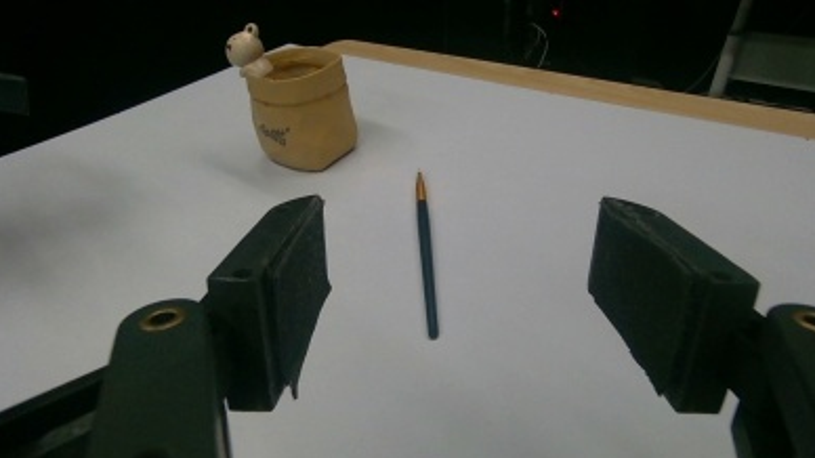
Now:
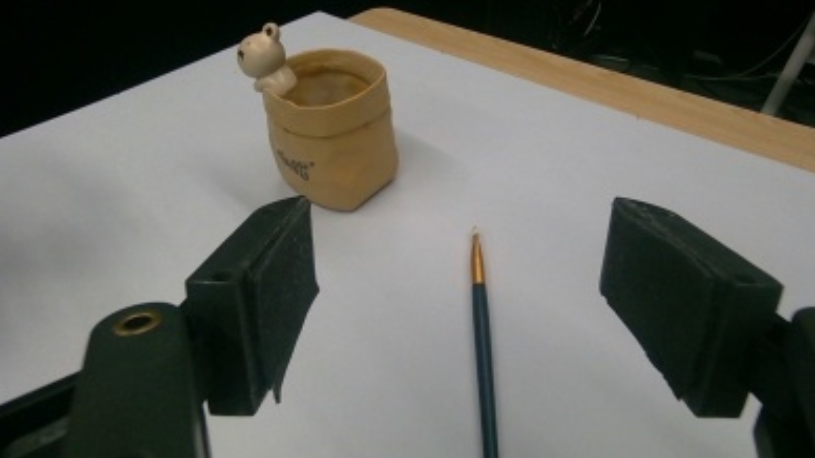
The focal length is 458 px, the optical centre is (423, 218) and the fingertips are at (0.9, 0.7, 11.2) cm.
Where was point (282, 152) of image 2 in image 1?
[263, 125]
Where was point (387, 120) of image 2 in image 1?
[345, 94]
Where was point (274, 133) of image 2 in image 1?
[255, 110]
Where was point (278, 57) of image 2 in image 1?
[257, 49]
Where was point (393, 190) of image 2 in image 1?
[355, 155]
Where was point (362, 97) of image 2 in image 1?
[324, 72]
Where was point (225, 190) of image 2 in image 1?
[217, 166]
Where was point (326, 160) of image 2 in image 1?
[298, 125]
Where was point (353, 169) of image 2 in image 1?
[321, 132]
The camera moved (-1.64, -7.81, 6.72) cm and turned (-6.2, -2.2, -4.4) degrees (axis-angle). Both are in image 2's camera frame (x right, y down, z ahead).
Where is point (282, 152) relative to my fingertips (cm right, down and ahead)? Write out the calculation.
Match in image 1: (263, 125)
Lens distortion: small
With the camera's turn undone = (263, 125) rotated by (6.2, 2.2, 4.4) degrees = (288, 62)
Parallax in y = 62 - 152 = -90 px
Pixels from centre = 62 - 218 = -156 px
Depth = (focal length × move down - pixels from centre × move ahead) / parallax = (458 × (-7.81) - (-156) × 6.72) / (-90) = (-3576.98 - (-1048.32)) / (-90) = -2528.66 / (-90) = 28.1 cm
Right of the camera = (x - centre x) × depth / focal length = (282 - 423) × 28.1 / 458 = -8.7 cm
Down from the camera = (y - centre y) × depth / focal length = (152 - 218) × 28.1 / 458 = -4.0 cm
Offset = (right, down, depth) - fingertips = (-8.7, -4.0, 28.1) - (0.9, 0.7, 11.2) = (-9.6, -4.7, 16.9) cm
Would the fingertips close on that exact spot? no
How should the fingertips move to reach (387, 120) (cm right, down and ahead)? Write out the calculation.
Match in image 1: (345, 94)
Lens distortion: small
With the camera's turn undone = (345, 94) rotated by (6.2, 2.2, 4.4) degrees = (372, 35)
Parallax in y = 35 - 120 = -85 px
Pixels from centre = 35 - 218 = -183 px
Depth = (focal length × move down - pixels from centre × move ahead) / parallax = (458 × (-7.81) - (-183) × 6.72) / (-85) = (-3576.98 - (-1229.76)) / (-85) = -2347.22 / (-85) = 27.6 cm
Right of the camera = (x - centre x) × depth / focal length = (387 - 423) × 27.6 / 458 = -2.2 cm
Down from the camera = (y - centre y) × depth / focal length = (120 - 218) × 27.6 / 458 = -5.9 cm
Offset = (right, down, depth) - fingertips = (-2.2, -5.9, 27.6) - (0.9, 0.7, 11.2) = (-3.1, -6.6, 16.4) cm
Would the fingertips close on that exact spot? no
